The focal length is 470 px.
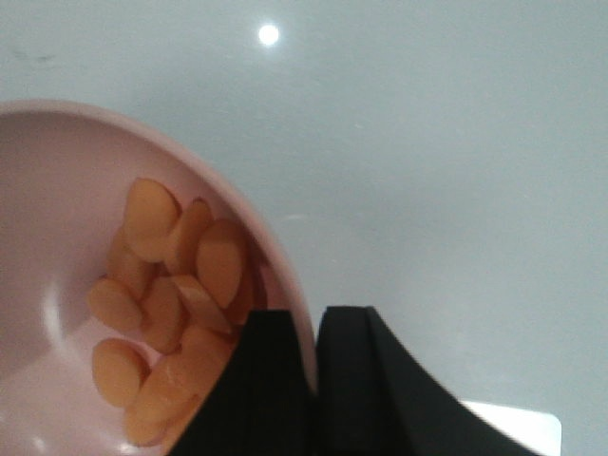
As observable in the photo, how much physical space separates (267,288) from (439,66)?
0.509 feet

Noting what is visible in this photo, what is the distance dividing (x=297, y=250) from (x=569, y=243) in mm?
131

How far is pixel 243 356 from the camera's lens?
97 millimetres

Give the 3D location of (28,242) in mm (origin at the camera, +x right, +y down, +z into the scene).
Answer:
(-89, 8, 154)

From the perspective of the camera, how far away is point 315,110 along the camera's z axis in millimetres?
254

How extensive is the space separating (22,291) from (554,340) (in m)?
0.223

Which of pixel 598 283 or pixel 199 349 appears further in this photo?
pixel 598 283

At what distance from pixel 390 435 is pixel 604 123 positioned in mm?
210

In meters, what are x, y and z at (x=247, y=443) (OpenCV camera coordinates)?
(-0.009, 0.036, 0.075)

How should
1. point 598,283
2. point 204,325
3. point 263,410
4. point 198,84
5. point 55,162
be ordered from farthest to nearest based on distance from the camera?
1. point 198,84
2. point 598,283
3. point 204,325
4. point 55,162
5. point 263,410

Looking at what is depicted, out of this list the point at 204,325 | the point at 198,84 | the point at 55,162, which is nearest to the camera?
the point at 55,162

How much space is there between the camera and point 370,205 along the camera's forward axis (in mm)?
242

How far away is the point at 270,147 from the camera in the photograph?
0.846ft

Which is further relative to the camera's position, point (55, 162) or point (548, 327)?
point (548, 327)

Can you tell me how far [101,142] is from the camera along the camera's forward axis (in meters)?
0.140

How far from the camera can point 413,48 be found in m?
0.246

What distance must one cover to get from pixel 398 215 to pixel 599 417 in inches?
5.07

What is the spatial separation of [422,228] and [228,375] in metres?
0.166

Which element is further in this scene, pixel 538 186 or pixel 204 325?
pixel 538 186

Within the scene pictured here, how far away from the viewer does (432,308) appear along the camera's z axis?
0.232 metres

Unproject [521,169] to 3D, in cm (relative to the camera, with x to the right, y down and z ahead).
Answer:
(10.7, -2.3, 23.0)

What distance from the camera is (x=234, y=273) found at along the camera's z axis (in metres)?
0.151

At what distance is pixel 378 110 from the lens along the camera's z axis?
0.247m
